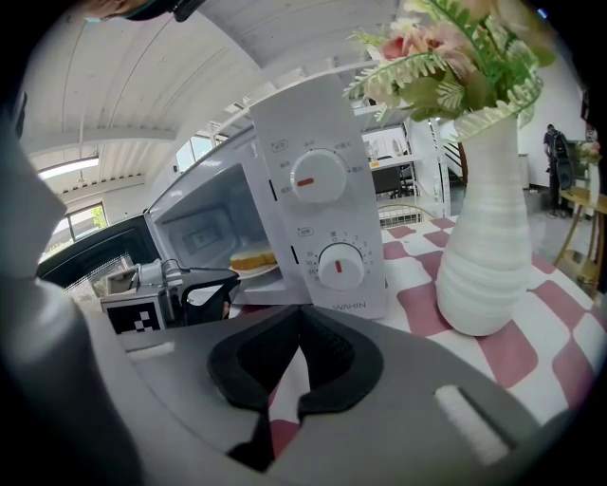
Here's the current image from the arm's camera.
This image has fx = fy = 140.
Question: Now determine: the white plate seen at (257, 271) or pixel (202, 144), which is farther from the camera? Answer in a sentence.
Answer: Between the white plate seen at (257, 271) and pixel (202, 144), the one lying at greater depth is pixel (202, 144).

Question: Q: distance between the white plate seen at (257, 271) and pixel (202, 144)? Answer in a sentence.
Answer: Pixel (202, 144) lies at a distance from the white plate seen at (257, 271) of about 536.1 cm.

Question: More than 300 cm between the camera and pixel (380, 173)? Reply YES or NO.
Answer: NO.

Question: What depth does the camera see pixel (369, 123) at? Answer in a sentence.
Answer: Pixel (369, 123) has a depth from the camera of 105.2 cm.

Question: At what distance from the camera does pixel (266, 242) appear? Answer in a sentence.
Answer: Pixel (266, 242) lies at roughly 29.0 cm from the camera.

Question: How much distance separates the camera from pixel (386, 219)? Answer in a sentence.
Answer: The estimated depth of pixel (386, 219) from the camera is 87.6 cm.

